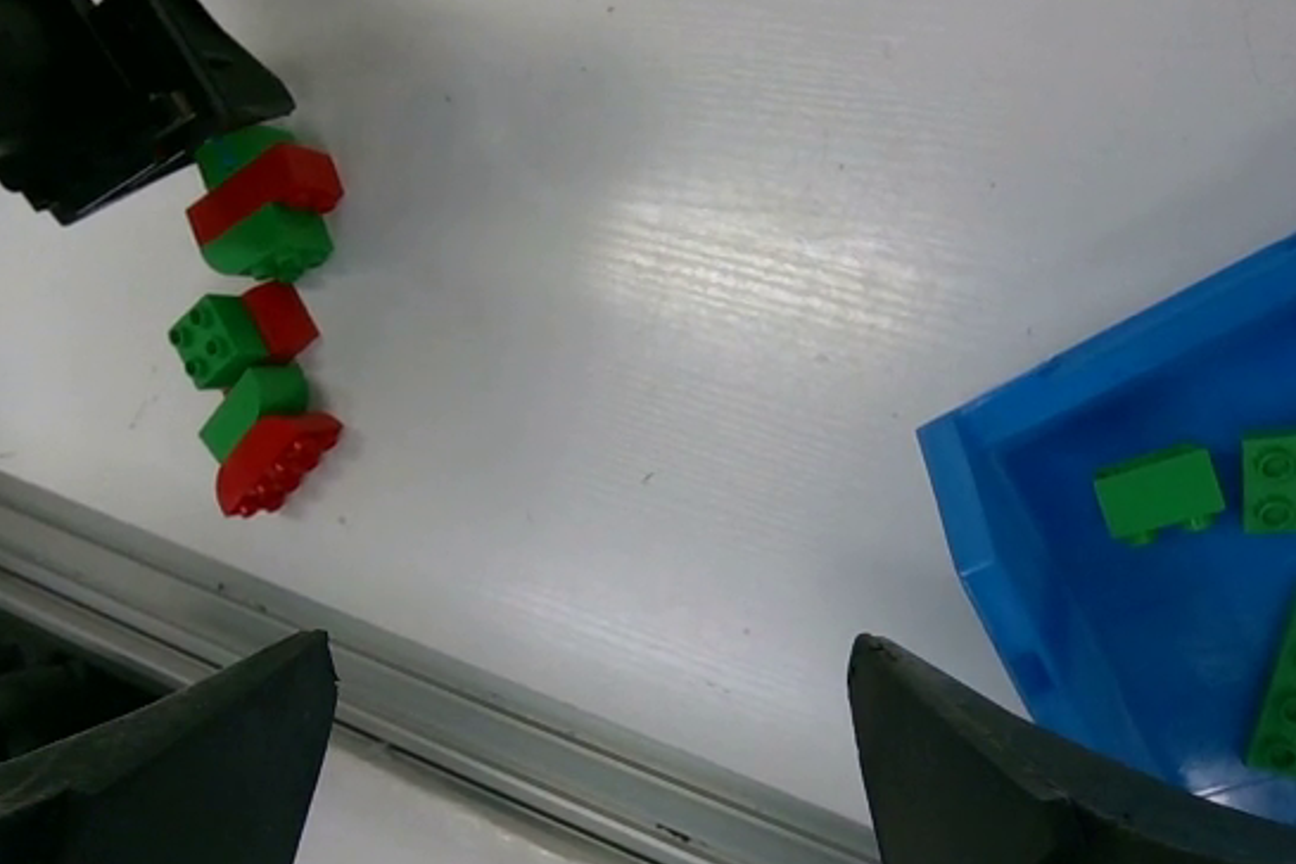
Name the wider object in real life: the square green plastic brick seen at (1164,490) or the lego seen at (278,449). the lego
How does the square green plastic brick seen at (1164,490) compare with the lego seen at (278,449) in distance from the camera? Answer farther or closer. closer
If the robot picked up the blue bin seen at (1138,651), would it need to carry it left or right to reach the lego seen at (278,449)? left
Which way across the photo must the square green plastic brick seen at (1164,490) be dragged so that it reaches the lego seen at (278,449)? Answer right or left. left
Regarding the picture, is the square green plastic brick seen at (1164,490) down or up from the blue bin seen at (1138,651)? up
Does the lego seen at (278,449) need to move down or up in the image so that it reaches the blue bin seen at (1138,651)? down
